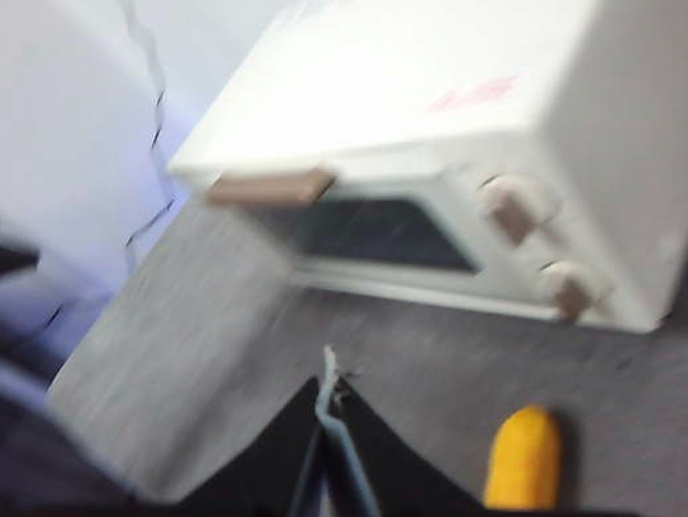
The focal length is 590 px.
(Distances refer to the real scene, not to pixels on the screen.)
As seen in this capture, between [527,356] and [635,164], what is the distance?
0.166 meters

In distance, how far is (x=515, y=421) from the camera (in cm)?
36.7

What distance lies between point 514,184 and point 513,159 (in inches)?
0.69

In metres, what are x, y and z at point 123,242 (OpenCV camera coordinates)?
(-0.436, -0.031, 1.171)

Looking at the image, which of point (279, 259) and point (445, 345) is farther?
point (279, 259)

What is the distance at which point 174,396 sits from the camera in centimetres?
66.8

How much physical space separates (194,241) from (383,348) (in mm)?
474

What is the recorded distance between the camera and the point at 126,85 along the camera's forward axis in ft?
3.575

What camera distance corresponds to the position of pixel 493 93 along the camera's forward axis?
28.4 centimetres

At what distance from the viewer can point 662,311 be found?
0.345 meters

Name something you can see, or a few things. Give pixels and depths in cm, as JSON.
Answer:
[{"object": "corn", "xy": [524, 458], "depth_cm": 34.8}, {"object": "oven", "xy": [465, 160], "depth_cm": 29.4}]

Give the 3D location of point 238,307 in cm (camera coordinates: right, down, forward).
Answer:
(-12.5, 5.8, 70.1)

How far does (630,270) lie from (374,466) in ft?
0.882

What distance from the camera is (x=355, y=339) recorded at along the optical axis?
54.3cm

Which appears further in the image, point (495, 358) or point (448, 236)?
point (495, 358)

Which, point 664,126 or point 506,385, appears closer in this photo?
point 664,126

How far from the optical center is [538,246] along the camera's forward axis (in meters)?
0.326

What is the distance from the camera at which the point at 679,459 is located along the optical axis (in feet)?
1.084
